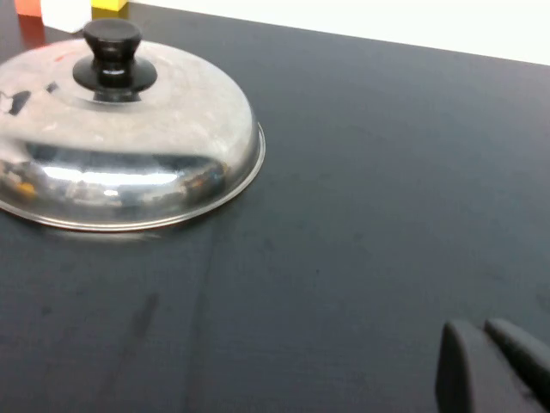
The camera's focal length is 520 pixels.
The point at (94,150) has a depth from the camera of 0.335 m.
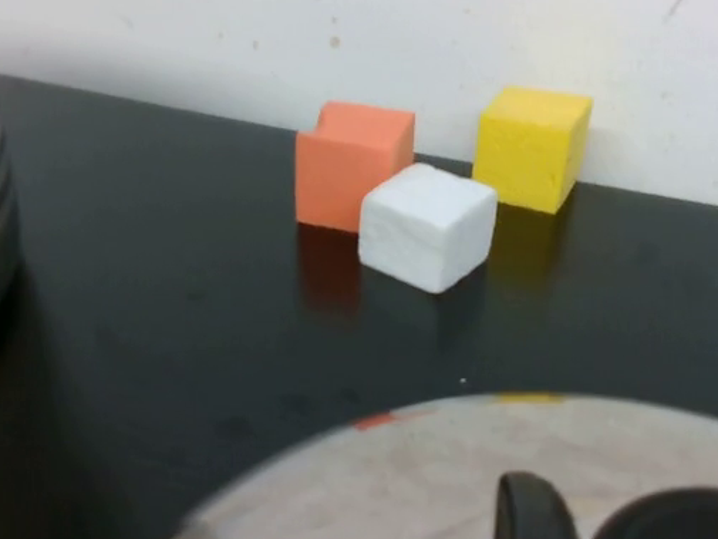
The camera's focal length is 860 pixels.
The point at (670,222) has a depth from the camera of 0.360 m.
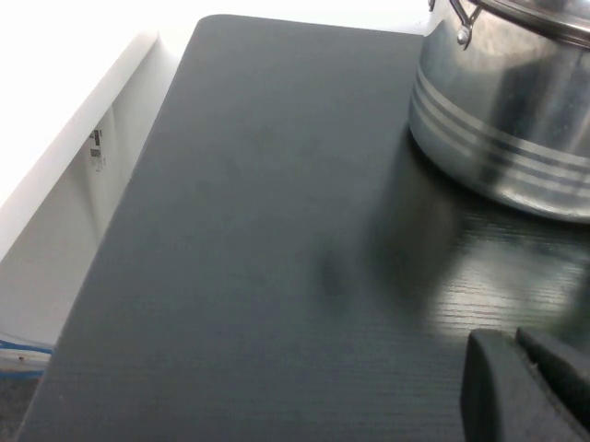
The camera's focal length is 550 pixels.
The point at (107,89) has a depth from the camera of 0.529 m.
